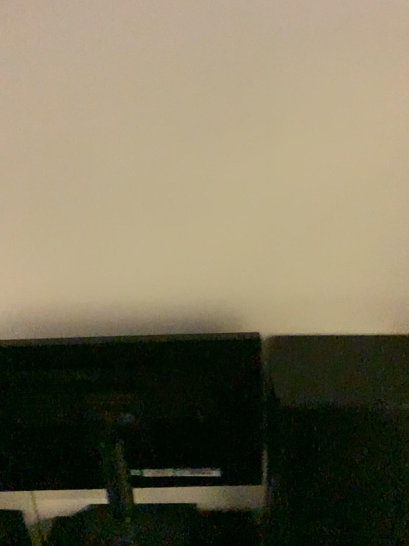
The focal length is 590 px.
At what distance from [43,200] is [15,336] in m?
0.31

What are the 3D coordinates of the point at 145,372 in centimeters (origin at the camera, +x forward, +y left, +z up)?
(111, 11, -18)

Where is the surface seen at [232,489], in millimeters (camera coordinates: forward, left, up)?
(1301, -60, -466)

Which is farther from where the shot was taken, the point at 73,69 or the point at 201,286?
the point at 201,286

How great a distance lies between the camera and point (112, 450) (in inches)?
46.0

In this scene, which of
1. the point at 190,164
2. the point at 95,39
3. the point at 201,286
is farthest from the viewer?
the point at 201,286

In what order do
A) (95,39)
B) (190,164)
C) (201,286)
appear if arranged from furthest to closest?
(201,286) → (190,164) → (95,39)

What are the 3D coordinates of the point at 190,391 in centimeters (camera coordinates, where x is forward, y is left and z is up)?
(111, 3, -22)

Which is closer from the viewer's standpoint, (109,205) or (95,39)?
(95,39)

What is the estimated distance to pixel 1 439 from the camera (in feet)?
4.15

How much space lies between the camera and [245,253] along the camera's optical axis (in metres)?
1.10

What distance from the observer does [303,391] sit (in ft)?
3.81

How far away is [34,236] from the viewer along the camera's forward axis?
43.6 inches

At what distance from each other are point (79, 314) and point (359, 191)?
23.1 inches

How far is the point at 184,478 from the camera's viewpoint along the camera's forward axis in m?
1.23

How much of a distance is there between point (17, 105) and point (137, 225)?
0.94 feet

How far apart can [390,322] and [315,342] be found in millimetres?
150

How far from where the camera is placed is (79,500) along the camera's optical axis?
4.68 ft

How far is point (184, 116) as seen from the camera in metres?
0.99

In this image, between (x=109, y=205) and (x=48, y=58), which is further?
(x=109, y=205)

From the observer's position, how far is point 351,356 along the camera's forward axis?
1.15 m

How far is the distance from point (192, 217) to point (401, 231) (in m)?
0.38

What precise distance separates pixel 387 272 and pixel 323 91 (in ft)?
1.18
